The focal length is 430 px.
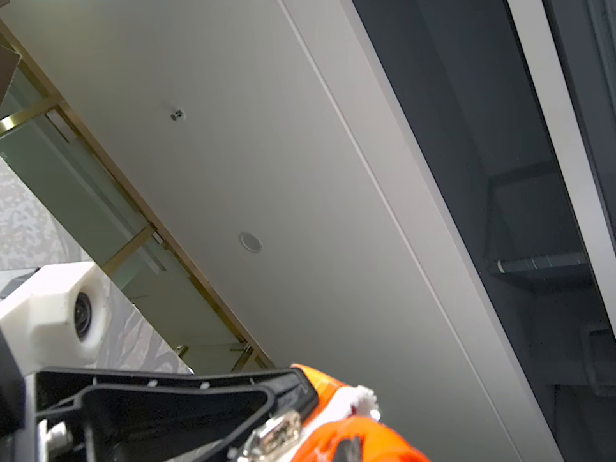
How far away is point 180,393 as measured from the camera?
14.0 cm

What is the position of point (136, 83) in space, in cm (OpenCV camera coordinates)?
(-75.6, -62.7, 203.4)

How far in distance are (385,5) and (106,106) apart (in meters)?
1.41

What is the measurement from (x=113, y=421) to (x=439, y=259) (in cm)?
182.3

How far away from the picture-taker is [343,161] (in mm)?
1765

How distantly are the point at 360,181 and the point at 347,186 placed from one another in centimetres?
7.1

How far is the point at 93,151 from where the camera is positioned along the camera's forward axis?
246.9cm

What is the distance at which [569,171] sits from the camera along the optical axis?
131.8 centimetres

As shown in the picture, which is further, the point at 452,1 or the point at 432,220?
the point at 452,1

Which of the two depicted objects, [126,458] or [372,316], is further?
[372,316]

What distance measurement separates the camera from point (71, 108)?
235.4 cm

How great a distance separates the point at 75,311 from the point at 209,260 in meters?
2.49

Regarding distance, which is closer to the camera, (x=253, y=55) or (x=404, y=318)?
(x=253, y=55)

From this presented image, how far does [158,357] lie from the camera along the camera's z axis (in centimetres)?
74.9

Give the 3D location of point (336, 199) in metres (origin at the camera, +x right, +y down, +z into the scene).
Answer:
(0.135, -0.130, 1.896)

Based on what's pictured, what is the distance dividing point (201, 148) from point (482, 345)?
1615 mm

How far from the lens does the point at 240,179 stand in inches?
82.60

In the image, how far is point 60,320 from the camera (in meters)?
0.18

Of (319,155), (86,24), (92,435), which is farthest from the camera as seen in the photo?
(86,24)

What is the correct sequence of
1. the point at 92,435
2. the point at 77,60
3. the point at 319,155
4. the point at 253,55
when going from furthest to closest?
the point at 77,60 > the point at 319,155 > the point at 253,55 > the point at 92,435

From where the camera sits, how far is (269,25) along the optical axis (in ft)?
5.13

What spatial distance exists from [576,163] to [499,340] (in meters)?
0.97

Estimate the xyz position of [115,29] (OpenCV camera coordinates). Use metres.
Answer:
(-0.799, -0.800, 1.907)
